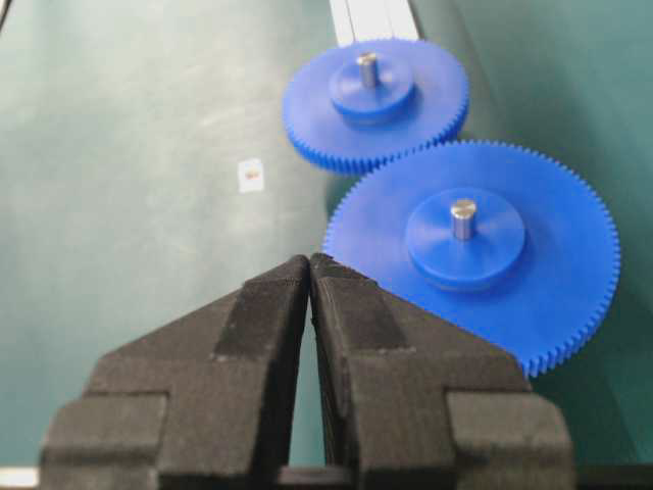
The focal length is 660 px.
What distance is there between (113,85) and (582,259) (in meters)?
0.398

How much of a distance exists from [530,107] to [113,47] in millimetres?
354

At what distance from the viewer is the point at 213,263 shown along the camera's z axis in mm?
416

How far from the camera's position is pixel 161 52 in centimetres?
55.8

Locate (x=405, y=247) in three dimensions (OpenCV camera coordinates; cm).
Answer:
(4.2, -0.4, 33.6)

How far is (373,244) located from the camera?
0.340m

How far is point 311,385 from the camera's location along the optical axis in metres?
0.354

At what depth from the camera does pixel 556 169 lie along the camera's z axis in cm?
34.7

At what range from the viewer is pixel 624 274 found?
14.29 inches

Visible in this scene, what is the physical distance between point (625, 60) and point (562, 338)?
258 millimetres

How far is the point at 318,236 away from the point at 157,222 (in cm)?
11.3

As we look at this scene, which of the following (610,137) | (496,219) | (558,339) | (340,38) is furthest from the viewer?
(340,38)

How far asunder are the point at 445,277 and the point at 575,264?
63mm

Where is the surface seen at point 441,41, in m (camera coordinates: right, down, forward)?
(0.090, -0.162, 0.504)

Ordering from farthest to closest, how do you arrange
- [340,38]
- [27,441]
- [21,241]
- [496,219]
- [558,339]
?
[340,38]
[21,241]
[27,441]
[496,219]
[558,339]

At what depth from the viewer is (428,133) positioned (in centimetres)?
38.4

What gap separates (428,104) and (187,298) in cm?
18.7

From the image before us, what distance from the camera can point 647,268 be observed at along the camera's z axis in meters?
0.362

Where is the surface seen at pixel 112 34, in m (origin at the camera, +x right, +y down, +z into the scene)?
(-0.186, -0.196, 0.588)

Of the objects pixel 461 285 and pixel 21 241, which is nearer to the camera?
pixel 461 285

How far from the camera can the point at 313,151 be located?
392mm

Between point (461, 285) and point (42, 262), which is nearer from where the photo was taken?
point (461, 285)

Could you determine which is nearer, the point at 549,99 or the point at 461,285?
the point at 461,285
